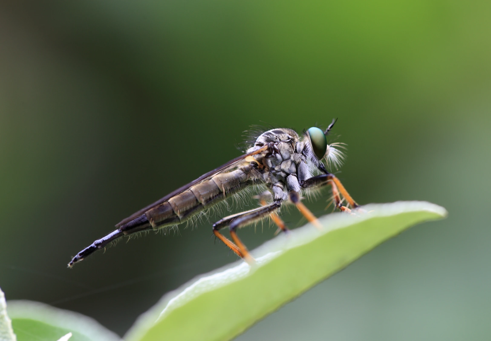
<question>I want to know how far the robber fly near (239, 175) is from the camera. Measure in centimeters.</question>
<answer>The depth is 4.3 centimeters.</answer>
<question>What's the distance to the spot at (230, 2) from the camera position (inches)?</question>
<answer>Looks like 1.9 inches.</answer>
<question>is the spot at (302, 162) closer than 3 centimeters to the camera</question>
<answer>No</answer>
